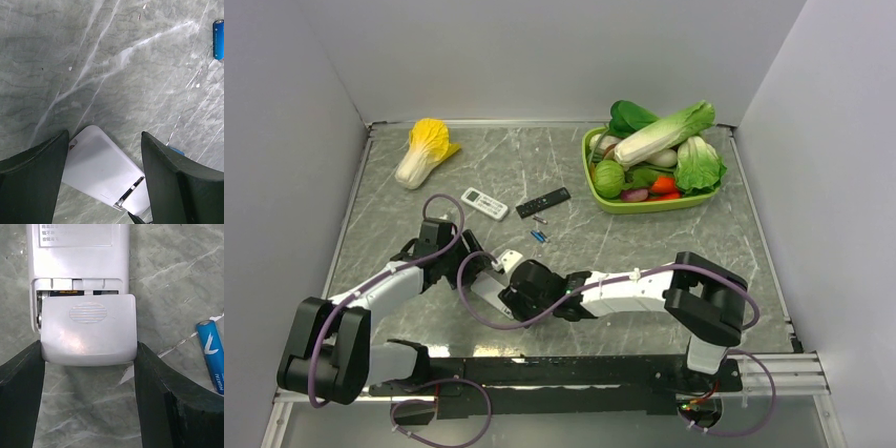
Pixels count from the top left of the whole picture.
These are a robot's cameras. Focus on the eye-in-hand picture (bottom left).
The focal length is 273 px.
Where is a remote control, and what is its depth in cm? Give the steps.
Pixel: (77, 226)
Opposite edges: (28, 259), (129, 255)
Span in the image = √((129 - 28)² + (259 - 255)²) = 101 px
Actual span ≈ 5.3 cm
Distance from the camera = focal length × actual span / span in the image = 273 × 5.3 / 101 = 14.3 cm
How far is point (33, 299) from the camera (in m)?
0.148
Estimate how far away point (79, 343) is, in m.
0.136
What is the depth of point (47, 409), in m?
0.177
